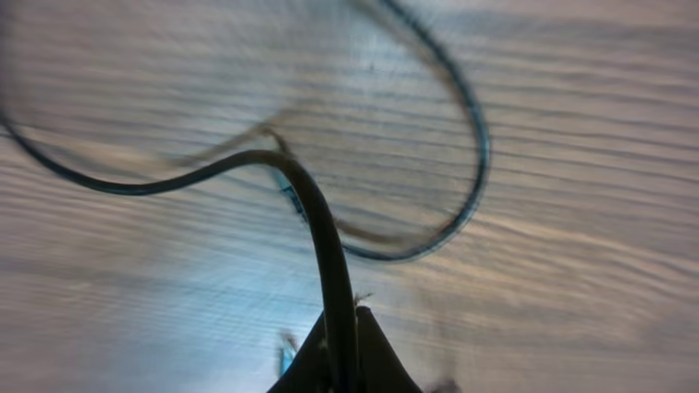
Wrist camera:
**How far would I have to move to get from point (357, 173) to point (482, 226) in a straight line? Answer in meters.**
Looks like 0.081 meters.

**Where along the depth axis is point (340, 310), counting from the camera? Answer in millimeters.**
I'd estimate 73 millimeters.

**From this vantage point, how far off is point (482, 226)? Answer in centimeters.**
Its depth is about 20.8 centimeters.

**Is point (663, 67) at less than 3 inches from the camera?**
no

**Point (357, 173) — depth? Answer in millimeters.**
Estimated at 191 millimeters.

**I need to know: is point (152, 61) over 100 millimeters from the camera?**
yes

